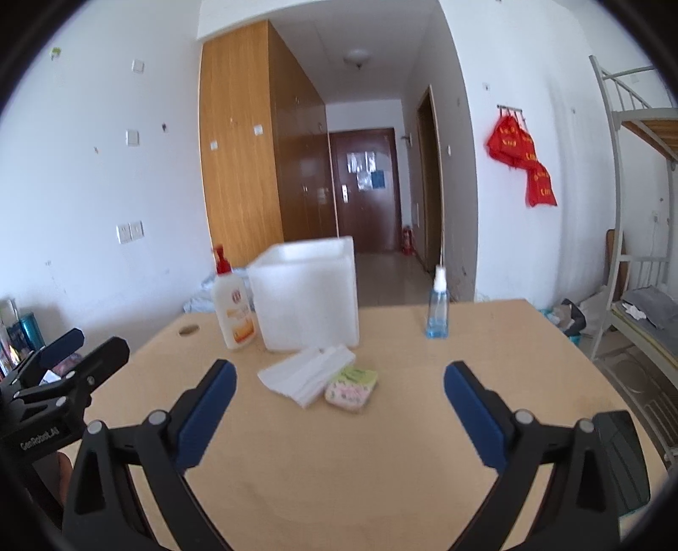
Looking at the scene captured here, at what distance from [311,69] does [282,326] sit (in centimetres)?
304.0

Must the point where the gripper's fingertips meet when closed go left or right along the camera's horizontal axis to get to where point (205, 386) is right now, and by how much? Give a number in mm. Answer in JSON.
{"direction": "left", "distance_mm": 51}

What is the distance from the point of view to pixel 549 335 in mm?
377

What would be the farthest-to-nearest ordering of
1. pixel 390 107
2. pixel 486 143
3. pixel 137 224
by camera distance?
1. pixel 390 107
2. pixel 486 143
3. pixel 137 224

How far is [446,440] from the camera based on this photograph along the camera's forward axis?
0.238 meters

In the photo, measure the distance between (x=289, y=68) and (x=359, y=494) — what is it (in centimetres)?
264.7

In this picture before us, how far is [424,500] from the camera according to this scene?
0.173 meters

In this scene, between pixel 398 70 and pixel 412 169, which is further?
pixel 412 169

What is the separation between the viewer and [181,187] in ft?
4.499

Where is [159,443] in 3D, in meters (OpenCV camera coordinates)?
(-0.051, 0.044, 0.050)

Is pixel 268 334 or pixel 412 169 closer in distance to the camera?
pixel 268 334

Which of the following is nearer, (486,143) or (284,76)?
(486,143)

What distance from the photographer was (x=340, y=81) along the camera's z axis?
2.538 meters

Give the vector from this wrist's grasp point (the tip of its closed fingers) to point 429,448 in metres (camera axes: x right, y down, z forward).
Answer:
(0.097, 0.138, 0.105)

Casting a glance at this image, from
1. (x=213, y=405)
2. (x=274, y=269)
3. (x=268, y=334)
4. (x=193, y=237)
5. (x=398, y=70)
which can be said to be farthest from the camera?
(x=398, y=70)

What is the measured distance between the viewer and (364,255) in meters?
4.120

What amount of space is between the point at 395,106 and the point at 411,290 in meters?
2.990

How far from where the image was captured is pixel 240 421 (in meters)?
0.293

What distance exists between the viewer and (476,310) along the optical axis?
52.0 cm

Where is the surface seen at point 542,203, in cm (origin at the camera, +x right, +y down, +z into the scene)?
(127.5, -53.5, 120.4)

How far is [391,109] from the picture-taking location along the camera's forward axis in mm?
3325

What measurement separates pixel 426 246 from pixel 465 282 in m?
1.320

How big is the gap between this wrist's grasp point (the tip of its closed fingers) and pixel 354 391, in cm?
21.0

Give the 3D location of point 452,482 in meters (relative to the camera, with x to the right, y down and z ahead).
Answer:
(0.111, 0.192, 0.185)

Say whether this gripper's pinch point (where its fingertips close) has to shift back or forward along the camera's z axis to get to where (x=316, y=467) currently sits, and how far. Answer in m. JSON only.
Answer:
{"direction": "forward", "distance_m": 0.098}

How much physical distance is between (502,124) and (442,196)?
3.343 ft

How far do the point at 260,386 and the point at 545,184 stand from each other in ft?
5.899
